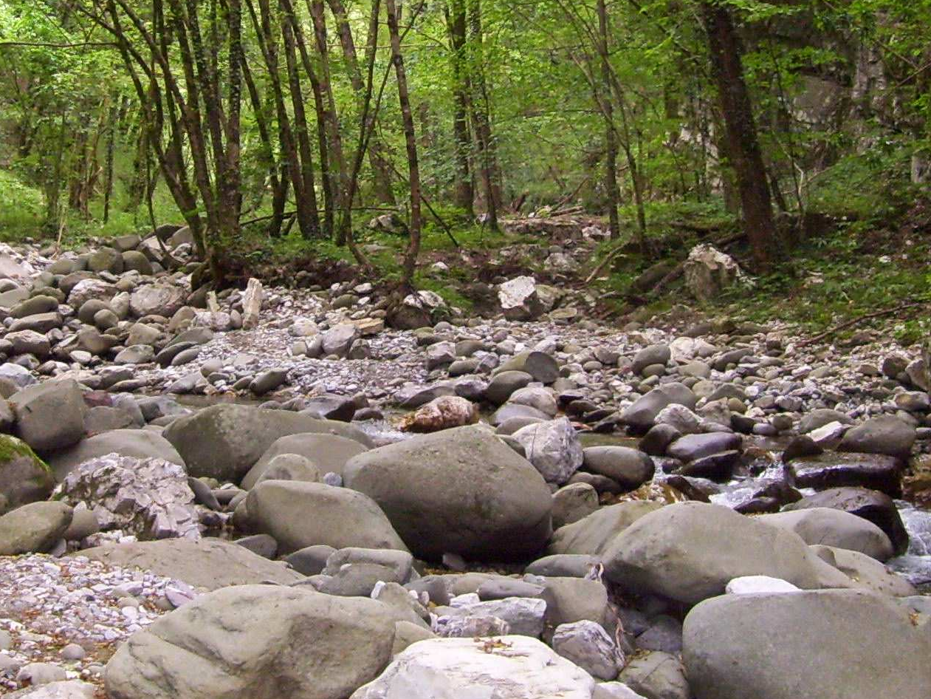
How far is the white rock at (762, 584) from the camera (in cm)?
487.5
